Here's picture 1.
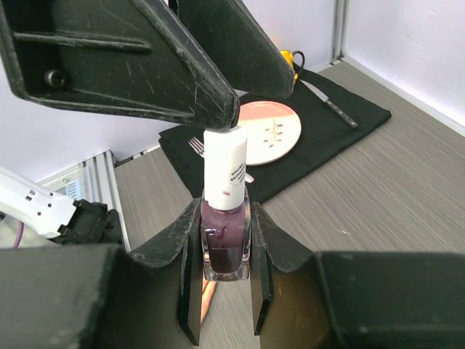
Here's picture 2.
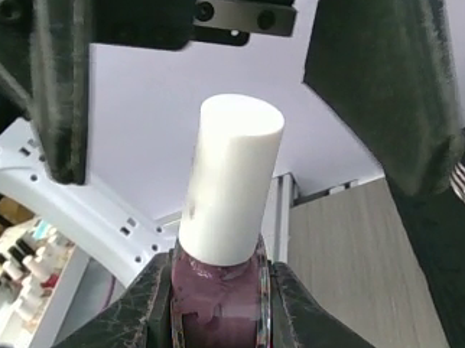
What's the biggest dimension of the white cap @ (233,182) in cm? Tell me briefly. The maximum extent of the white cap @ (233,182) is roughly 3.3cm.
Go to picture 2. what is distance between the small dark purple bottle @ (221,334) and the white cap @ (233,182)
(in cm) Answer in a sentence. The Euclidean distance from the small dark purple bottle @ (221,334) to the white cap @ (233,182) measures 3.1cm.
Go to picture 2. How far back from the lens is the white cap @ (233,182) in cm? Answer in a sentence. The image puts the white cap @ (233,182) at a depth of 10.1cm.
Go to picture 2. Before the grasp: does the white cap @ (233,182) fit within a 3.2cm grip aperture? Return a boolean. true
